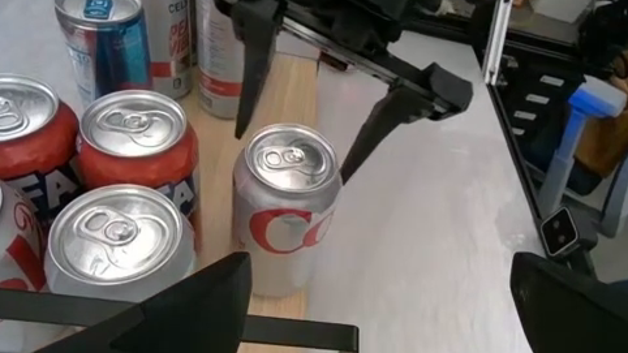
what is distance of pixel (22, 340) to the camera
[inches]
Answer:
That's 9.1 inches.
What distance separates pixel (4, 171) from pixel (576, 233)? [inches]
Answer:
About 18.5 inches, straight-line.
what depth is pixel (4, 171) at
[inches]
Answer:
The depth is 8.7 inches.
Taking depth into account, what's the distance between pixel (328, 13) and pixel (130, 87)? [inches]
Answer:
My estimate is 6.1 inches.
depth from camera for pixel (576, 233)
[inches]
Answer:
I'd estimate 16.2 inches.
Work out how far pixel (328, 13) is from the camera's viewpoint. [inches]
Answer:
10.5 inches.
